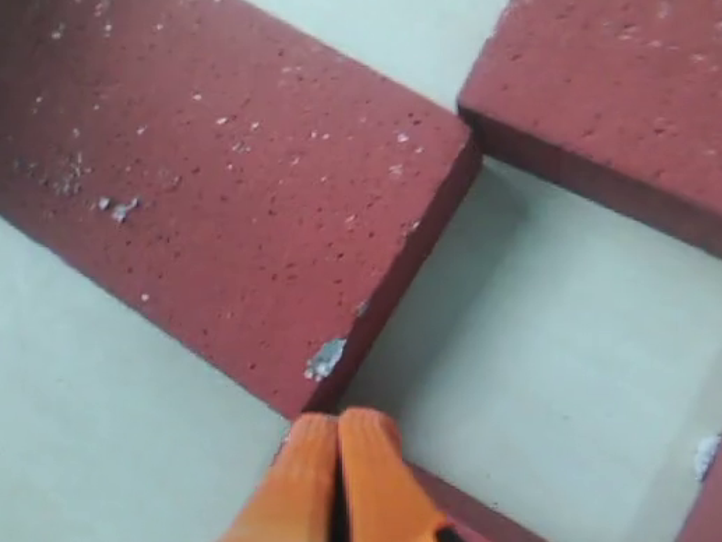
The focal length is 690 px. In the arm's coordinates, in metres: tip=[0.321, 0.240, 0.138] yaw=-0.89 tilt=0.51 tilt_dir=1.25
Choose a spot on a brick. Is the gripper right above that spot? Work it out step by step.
Brick: at (298, 183)
Going straight down, the gripper lands at: (447, 392)
Error right in the image ≈ -0.046 m
Error up in the image ≈ 0.073 m
Image right, in the arm's axes = (cos(yaw), sin(yaw)) = (cos(-0.89), sin(-0.89)) = (0.629, -0.777)
Image up, in the arm's axes = (-sin(yaw), cos(yaw)) = (0.777, 0.629)
Move = error right · image right + error up · image up = -0.046 · (0.629, -0.777) + 0.073 · (0.777, 0.629) = (0.028, 0.082) m
Goal = tip + move = (0.321, 0.240) + (0.028, 0.082) = (0.349, 0.322) m
Length of the move = √(0.028² + 0.082²) = 0.087 m
Lined up (within 0.02 m)? 0.087 ≥ 0.02, so no
